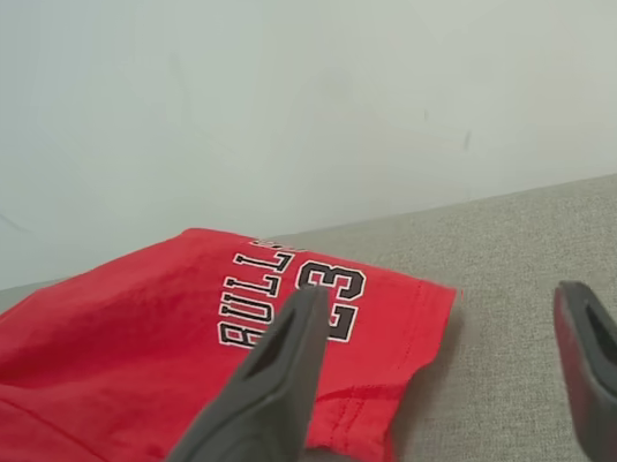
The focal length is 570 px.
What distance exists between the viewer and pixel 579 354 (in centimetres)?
8.1

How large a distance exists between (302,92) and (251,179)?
0.112m

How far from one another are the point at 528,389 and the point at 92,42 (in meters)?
0.545

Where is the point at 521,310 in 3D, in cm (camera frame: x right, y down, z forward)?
(9.7, 3.7, 24.7)

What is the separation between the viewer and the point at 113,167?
666mm

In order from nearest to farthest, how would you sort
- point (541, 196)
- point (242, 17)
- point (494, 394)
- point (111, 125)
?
1. point (494, 394)
2. point (541, 196)
3. point (242, 17)
4. point (111, 125)

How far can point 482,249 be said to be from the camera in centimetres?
31.2

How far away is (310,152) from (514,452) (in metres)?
0.430

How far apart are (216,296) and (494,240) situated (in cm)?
15.8

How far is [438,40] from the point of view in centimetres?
48.8

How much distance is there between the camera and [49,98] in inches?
25.63

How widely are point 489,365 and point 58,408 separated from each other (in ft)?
0.525

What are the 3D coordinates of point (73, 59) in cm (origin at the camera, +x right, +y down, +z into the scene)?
(-22.2, -16.7, 61.9)

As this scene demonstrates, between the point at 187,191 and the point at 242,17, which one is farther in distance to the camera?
the point at 187,191

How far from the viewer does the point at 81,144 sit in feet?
2.181

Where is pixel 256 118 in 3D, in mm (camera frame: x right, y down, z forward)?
(-48, -110, 582)

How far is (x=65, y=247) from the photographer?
742 millimetres

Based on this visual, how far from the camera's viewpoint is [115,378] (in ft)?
0.802

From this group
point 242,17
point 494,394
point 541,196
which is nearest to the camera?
point 494,394

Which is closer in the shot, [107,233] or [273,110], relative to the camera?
[273,110]

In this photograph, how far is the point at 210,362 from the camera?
0.836 ft

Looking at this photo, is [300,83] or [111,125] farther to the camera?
[111,125]

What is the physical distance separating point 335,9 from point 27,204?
1.415ft
